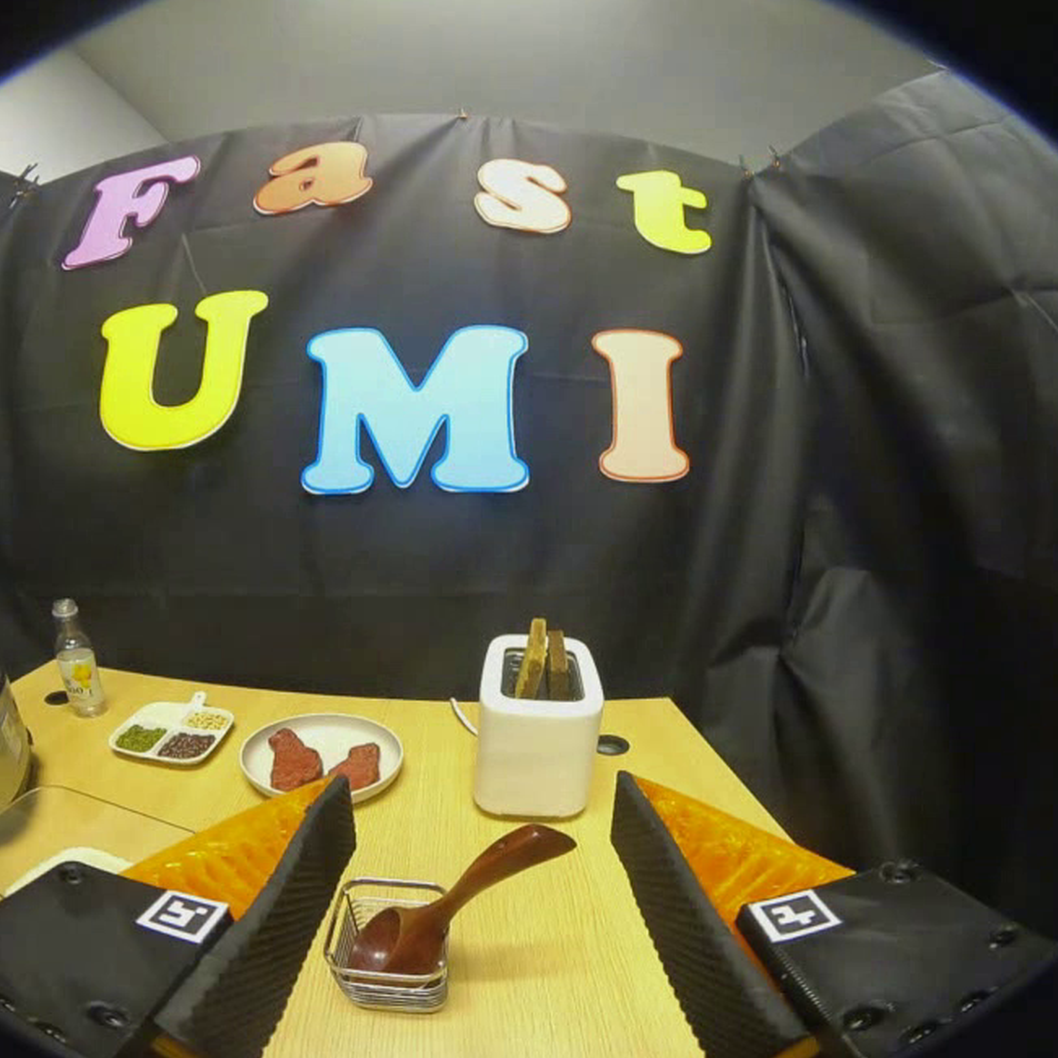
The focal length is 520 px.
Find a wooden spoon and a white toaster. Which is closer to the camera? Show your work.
Wooden spoon: at (457, 902), depth ≈ 24.0 cm
White toaster: at (540, 735), depth ≈ 46.2 cm
Compare the depths: 24.0 < 46.2
Closer to the camera: wooden spoon
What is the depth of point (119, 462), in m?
0.722
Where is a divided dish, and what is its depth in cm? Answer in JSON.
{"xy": [171, 735], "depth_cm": 57.6}
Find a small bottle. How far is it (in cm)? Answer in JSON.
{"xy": [70, 655], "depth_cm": 56.4}
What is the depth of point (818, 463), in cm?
79.6
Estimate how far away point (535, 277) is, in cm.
76.6
